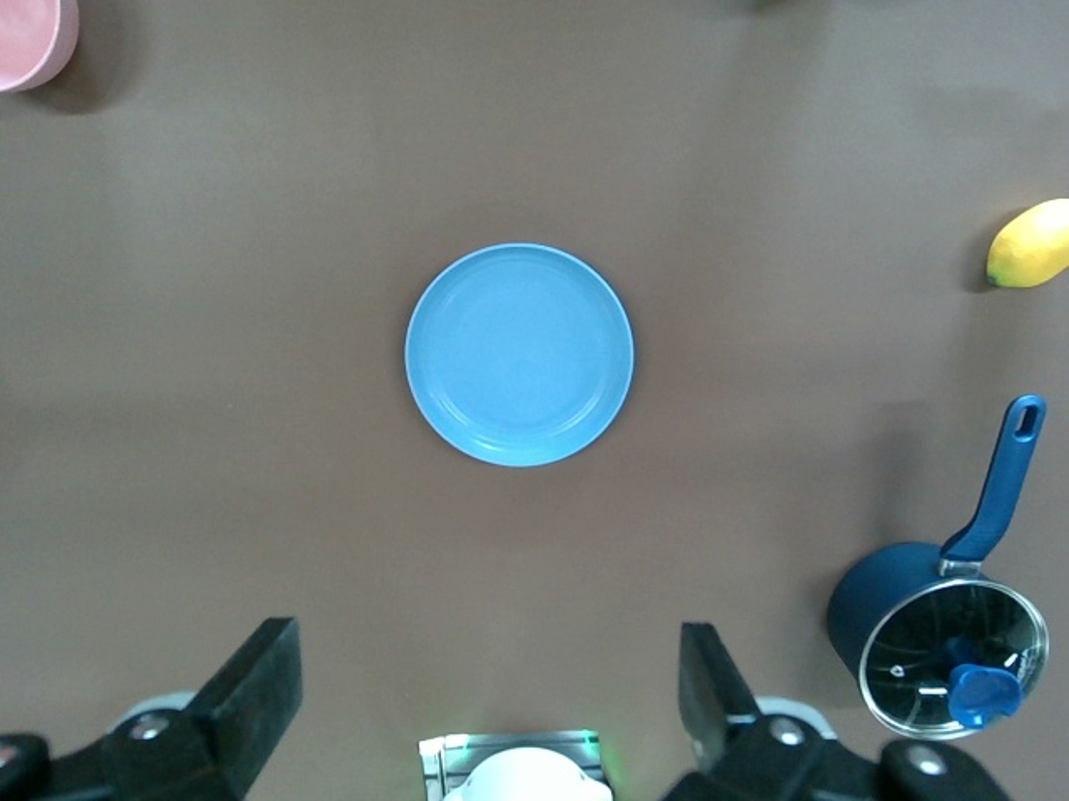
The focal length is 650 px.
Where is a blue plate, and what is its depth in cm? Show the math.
Pixel: (521, 346)
Endpoints: (406, 355), (632, 355)
Apparent size = 632 - 406 = 226 px
True size ≈ 20.0 cm
Depth = focal length × true size / apparent size = 650 × 20.0 / 226 = 57.5 cm
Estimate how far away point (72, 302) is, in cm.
56.7
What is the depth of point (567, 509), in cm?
63.1
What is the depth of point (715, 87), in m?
0.531
